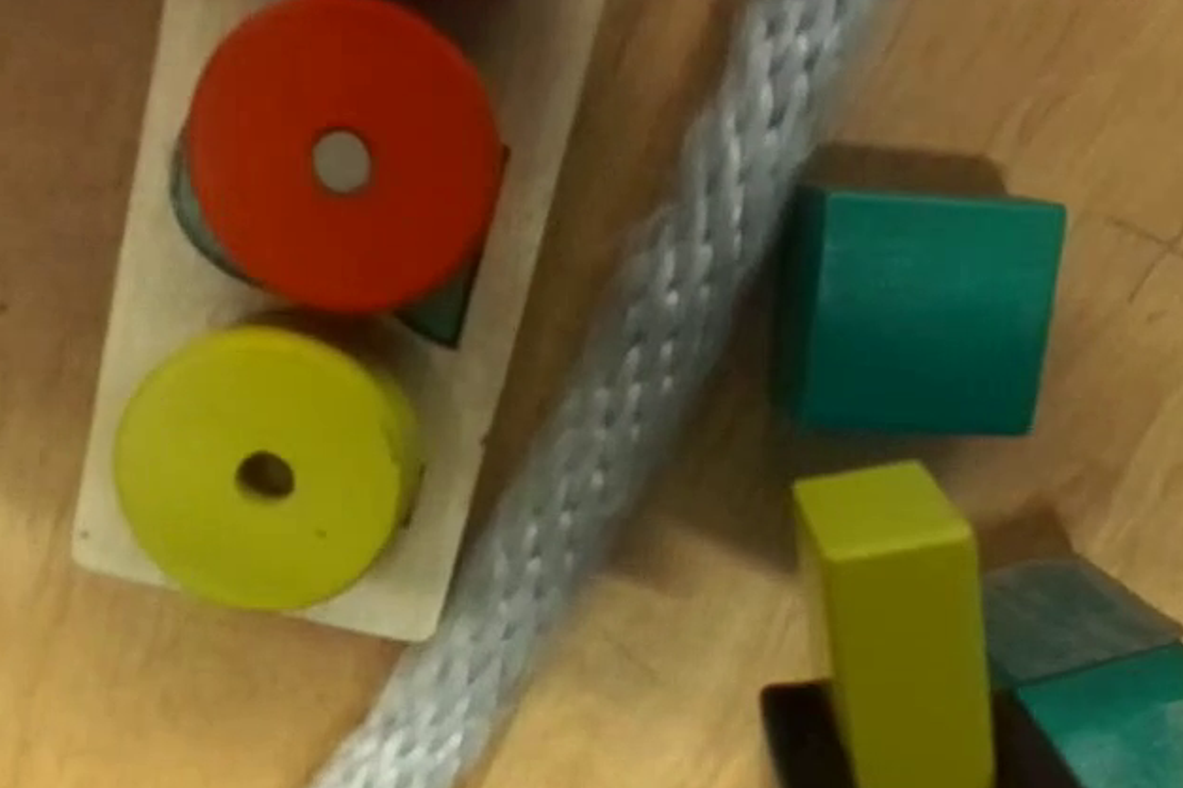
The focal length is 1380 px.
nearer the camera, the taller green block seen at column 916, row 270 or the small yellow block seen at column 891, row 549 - The small yellow block.
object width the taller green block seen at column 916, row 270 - 4 centimeters.
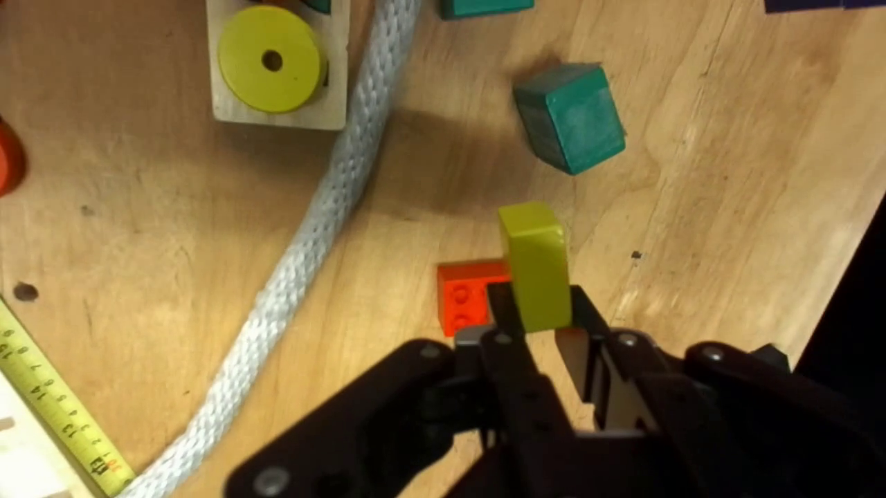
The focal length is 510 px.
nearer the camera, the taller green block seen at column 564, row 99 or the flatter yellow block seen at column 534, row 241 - The flatter yellow block.
